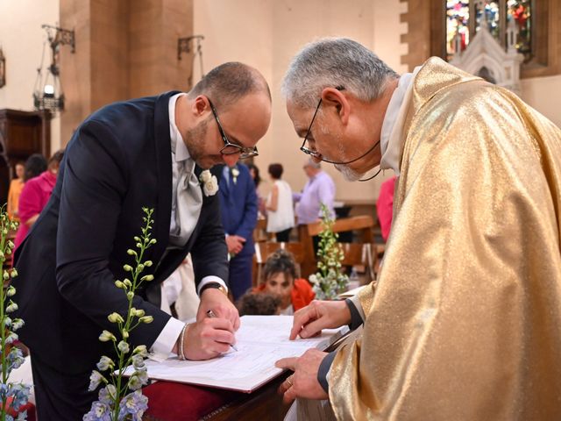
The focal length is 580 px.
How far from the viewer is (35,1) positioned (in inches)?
387

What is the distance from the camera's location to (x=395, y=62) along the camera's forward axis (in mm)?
11852

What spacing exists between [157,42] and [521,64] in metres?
7.20

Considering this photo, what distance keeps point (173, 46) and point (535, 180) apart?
8.79 meters

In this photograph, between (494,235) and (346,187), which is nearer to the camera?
(494,235)

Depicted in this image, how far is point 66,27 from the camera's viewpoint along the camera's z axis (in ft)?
28.6

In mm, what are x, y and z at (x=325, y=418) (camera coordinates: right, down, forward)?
(109, 505, 1410)

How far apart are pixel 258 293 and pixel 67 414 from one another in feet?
6.57

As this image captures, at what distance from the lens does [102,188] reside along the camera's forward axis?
1.58 m

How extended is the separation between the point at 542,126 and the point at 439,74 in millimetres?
253

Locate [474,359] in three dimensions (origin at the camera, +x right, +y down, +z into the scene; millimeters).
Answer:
(328, 251, 984)

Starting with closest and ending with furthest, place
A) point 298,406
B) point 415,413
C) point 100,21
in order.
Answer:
point 415,413 < point 298,406 < point 100,21

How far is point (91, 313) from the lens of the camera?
1.52 metres

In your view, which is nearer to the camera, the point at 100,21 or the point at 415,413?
the point at 415,413

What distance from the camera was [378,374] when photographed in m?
1.03

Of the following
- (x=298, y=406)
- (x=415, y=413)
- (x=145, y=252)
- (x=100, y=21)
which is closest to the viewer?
(x=415, y=413)

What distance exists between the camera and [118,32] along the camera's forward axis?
8969mm

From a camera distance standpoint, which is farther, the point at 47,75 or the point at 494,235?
the point at 47,75

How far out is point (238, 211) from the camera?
4906 millimetres

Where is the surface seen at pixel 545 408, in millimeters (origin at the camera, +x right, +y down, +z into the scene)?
(467, 348, 1025)

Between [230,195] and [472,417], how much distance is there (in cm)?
394

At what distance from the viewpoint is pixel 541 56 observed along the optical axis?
11562 mm

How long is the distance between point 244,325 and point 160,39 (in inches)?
307
